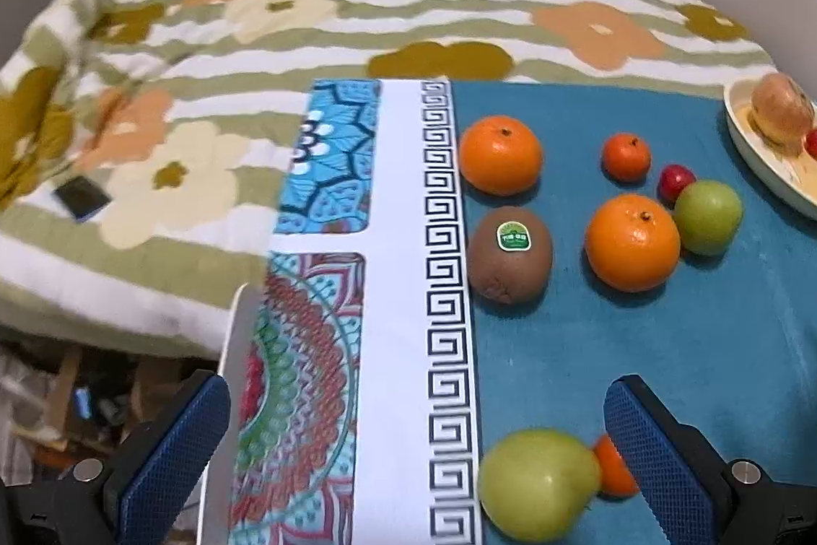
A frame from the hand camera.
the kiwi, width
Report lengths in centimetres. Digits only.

4.8

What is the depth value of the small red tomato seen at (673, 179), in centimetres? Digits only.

28.7

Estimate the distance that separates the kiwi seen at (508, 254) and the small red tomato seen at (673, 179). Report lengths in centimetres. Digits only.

15.7

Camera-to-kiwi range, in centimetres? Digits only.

23.6

